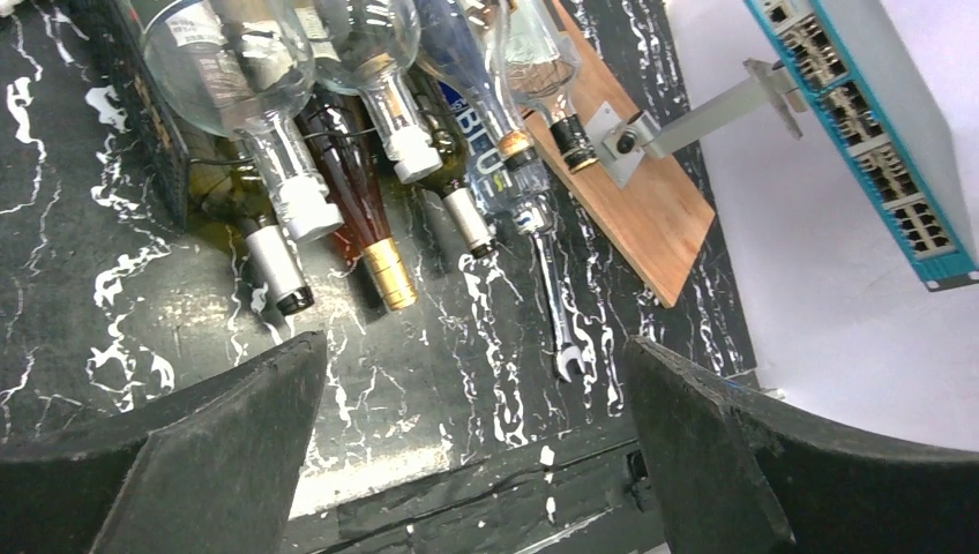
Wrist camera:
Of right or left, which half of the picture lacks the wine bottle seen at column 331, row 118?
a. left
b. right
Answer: b. right
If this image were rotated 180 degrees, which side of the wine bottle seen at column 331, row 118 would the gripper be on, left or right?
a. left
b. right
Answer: a. left
